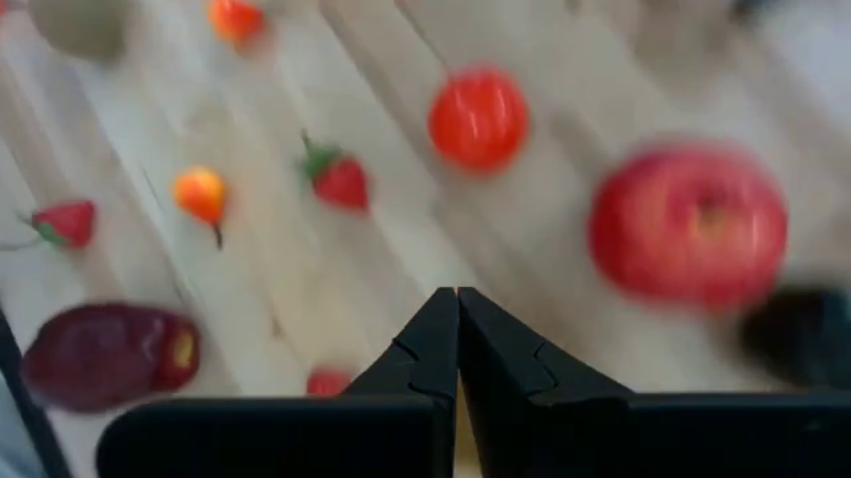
> Does the red apple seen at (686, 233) lie within pixel columns 0 to width / 2?
no
> Measuring horizontal pixel position from the image's left edge, is the red toy strawberry seen at (333, 166) nearer to that edge than the red apple?
yes
> Would a student be correct in claiming the camera is closer to the red apple than to the red toy strawberry seen at (333, 166)?
yes
